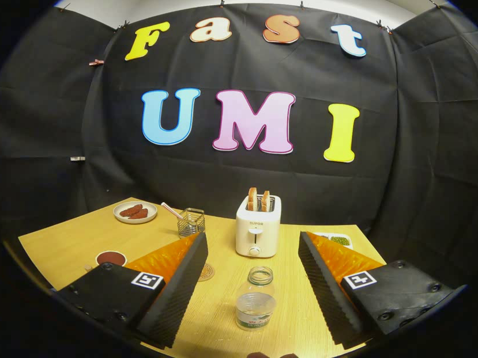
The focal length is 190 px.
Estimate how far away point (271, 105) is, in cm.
78.8
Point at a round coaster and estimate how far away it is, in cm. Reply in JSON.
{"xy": [208, 272], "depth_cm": 38.0}
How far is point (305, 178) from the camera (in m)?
0.80
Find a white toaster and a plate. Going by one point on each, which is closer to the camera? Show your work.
White toaster: at (257, 223), depth ≈ 45.8 cm
Plate: at (124, 206), depth ≈ 68.4 cm
Comparison: 45.8 < 68.4
Closer to the camera: white toaster
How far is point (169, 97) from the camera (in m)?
0.82
